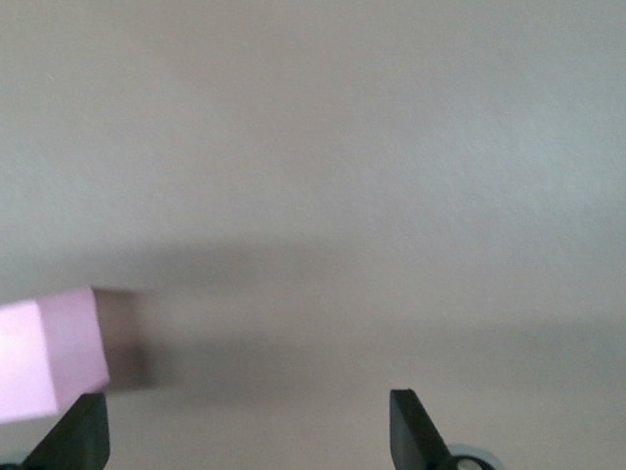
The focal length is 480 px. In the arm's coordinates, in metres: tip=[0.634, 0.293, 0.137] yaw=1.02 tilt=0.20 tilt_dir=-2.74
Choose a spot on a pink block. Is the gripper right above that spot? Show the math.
Pink block: at (26, 357)
Where the gripper would land: (298, 318)
Offset right in the picture: about -0.146 m
Offset up in the picture: about -0.013 m
Picture right, in the arm's axes = (cos(yaw), sin(yaw)) = (cos(1.02), sin(1.02)) = (0.523, 0.852)
Picture up, in the arm's axes = (-sin(yaw), cos(yaw)) = (-0.852, 0.523)
Move = offset right * picture right + offset up * picture up = -0.146 * (0.523, 0.852) + (-0.013) * (-0.852, 0.523) = (-0.065, -0.131) m
New position = tip + move = (0.634, 0.293) + (-0.065, -0.131) = (0.569, 0.162) m
Distance to move = sqrt((-0.065)^2 + (-0.131)^2) = 0.146 m
Lined up (within 0.02 m)? 0.146 >= 0.02, so no
